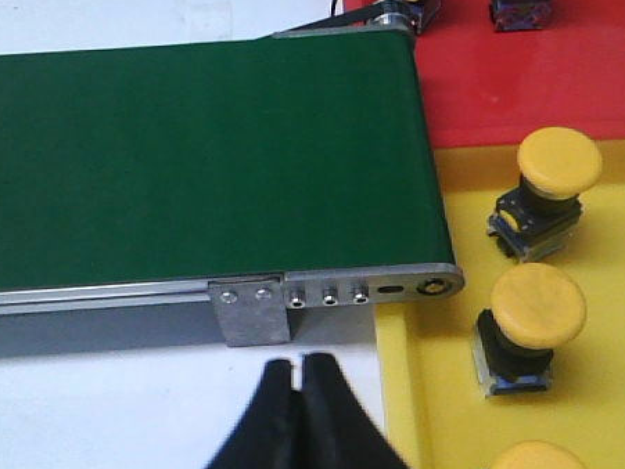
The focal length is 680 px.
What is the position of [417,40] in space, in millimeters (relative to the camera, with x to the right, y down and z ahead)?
(73, -134, 471)

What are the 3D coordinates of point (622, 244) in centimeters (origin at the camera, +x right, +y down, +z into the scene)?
(17.1, 0.5, 38.2)

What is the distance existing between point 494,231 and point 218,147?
0.159 meters

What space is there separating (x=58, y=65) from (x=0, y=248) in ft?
0.378

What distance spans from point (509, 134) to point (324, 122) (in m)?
0.112

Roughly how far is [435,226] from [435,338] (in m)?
0.072

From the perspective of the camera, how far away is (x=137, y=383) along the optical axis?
349 mm

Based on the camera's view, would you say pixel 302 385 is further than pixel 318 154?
No

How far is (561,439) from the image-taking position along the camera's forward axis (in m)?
0.328

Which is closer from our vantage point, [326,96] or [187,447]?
[187,447]

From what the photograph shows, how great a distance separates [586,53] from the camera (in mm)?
460

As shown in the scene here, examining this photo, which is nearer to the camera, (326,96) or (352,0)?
(326,96)

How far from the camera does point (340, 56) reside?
1.210ft

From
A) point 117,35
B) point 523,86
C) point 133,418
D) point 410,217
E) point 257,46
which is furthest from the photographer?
point 117,35

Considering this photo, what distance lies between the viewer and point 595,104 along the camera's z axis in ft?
1.428

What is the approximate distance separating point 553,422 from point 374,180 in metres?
0.144

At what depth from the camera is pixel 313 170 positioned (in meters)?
0.330

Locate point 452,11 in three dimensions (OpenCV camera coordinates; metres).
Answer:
(0.099, -0.158, 0.486)

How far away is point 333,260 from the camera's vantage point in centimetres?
30.4

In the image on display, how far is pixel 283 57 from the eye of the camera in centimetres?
36.9

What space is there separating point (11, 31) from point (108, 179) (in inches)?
9.24

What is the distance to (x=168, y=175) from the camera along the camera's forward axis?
0.330 metres

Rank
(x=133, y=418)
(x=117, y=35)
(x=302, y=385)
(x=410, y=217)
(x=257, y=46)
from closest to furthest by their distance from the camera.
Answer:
1. (x=302, y=385)
2. (x=410, y=217)
3. (x=133, y=418)
4. (x=257, y=46)
5. (x=117, y=35)
